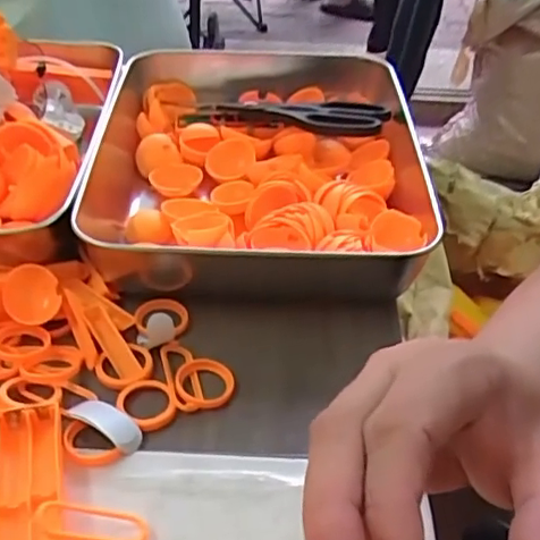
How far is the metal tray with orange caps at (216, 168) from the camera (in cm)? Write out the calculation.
Edge pixels: (74, 215), (440, 231)
Physical span ≈ 29.0 cm
Span in the image = √((440 − 74)² + (231 − 215)²) = 366 px
Focal length ≈ 660 px
Distance = focal length × physical span ÷ span in the image = 660 × 29.0 ÷ 366 = 52.3 cm
